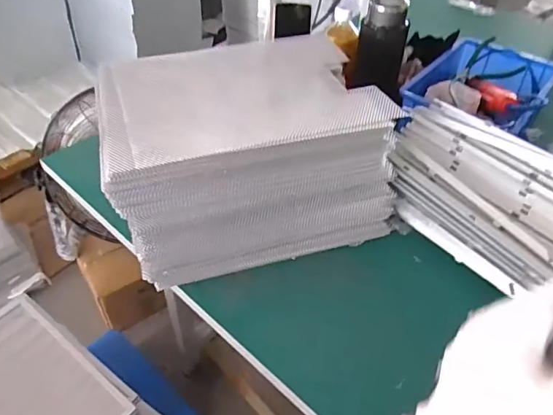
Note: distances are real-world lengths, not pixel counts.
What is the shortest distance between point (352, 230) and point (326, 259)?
5.7 centimetres

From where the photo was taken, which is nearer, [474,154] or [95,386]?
[474,154]

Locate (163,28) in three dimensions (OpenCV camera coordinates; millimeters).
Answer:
(-441, -694, 1857)

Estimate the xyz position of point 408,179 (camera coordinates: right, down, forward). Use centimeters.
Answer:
(17.9, -3.9, 64.6)

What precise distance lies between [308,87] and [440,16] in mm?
831

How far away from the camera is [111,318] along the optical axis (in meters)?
1.387

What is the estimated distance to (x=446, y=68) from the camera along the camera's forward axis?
3.209 ft

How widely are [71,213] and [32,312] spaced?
17.78 inches

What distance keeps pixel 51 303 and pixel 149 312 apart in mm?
296

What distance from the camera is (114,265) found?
1.418 meters

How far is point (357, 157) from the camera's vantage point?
0.597m

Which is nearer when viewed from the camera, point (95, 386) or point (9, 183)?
point (95, 386)

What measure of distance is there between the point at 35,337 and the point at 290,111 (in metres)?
0.703

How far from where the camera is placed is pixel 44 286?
155.0 cm

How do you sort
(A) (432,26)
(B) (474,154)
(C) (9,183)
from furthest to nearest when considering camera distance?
1. (C) (9,183)
2. (A) (432,26)
3. (B) (474,154)

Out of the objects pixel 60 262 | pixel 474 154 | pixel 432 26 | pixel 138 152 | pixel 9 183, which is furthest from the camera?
pixel 9 183

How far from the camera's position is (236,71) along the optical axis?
608 millimetres

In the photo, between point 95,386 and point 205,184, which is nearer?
point 205,184

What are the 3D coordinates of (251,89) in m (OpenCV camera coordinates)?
(-0.031, -0.145, 0.586)

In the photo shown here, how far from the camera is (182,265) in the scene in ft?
2.001

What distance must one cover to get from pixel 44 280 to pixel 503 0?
2342mm

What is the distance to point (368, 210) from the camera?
65.5cm

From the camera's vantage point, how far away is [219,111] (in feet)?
1.775
